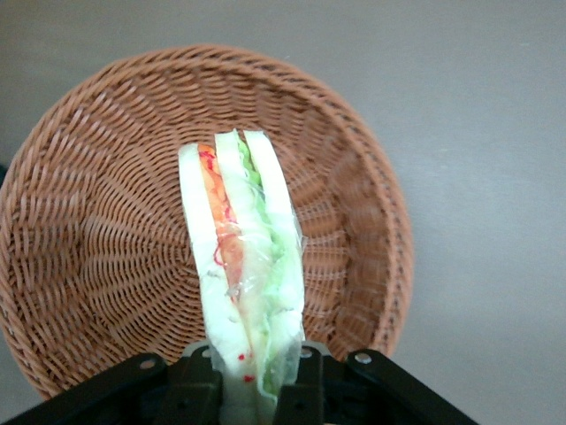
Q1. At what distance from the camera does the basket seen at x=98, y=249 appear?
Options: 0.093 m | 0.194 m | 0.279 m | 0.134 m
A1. 0.279 m

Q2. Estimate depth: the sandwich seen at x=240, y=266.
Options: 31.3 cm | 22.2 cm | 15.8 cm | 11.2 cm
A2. 11.2 cm

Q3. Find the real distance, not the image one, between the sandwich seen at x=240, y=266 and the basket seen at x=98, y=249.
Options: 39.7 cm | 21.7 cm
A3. 21.7 cm

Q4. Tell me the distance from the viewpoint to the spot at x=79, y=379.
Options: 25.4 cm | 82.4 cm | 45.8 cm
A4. 25.4 cm

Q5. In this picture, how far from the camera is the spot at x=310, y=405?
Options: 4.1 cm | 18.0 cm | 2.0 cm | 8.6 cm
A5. 8.6 cm

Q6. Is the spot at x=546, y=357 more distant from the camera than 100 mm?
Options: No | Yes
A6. Yes

